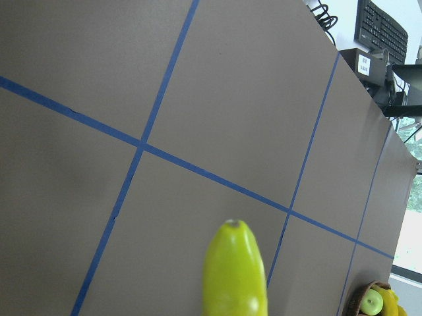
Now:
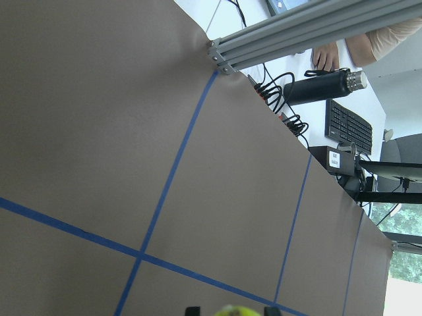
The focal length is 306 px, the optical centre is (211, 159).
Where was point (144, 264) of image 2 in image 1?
[146, 155]
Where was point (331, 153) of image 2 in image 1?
[361, 57]
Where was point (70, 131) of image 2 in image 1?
out of view
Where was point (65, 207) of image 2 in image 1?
[47, 79]
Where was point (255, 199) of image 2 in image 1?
[272, 97]
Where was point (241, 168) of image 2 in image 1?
[256, 58]
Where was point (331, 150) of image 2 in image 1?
[362, 54]
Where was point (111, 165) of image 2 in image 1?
[99, 35]
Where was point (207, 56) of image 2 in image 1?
out of view
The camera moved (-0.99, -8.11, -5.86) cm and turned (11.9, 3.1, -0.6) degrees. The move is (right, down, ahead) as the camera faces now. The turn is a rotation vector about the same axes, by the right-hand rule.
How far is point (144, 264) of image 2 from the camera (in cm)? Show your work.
Same point in image 1: (146, 155)
Lens distortion: small
Without the rotation = (146, 155) rotated by (-11.9, -3.1, 0.6) degrees = (127, 219)
Shift in y = 219 − 264 = -45 px
Pixels from centre = 219 − 159 = 60 px
Depth = (focal length × move down − pixels from centre × move ahead) / shift = (306 × (-8.11) − 60 × (-5.86)) / (-45) = (-2481.66 − (-351.6)) / (-45) = -2130.06 / (-45) = 47.3 cm
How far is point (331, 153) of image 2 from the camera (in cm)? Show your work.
Same point in image 1: (361, 57)
Lens distortion: small
Without the rotation = (361, 57) rotated by (-11.9, -3.1, 0.6) degrees = (336, 127)
Shift in y = 127 − 153 = -26 px
Pixels from centre = 127 − 159 = -32 px
Depth = (focal length × move down − pixels from centre × move ahead) / shift = (306 × (-8.11) − (-32) × (-5.86)) / (-26) = (-2481.66 − 187.52) / (-26) = -2669.18 / (-26) = 102.7 cm
